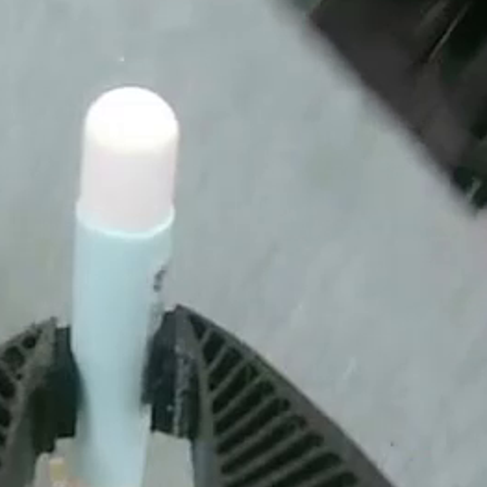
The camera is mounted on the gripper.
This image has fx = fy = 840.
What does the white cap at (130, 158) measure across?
1.3 cm
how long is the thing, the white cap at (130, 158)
2.0 cm
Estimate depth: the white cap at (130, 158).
11.3 cm
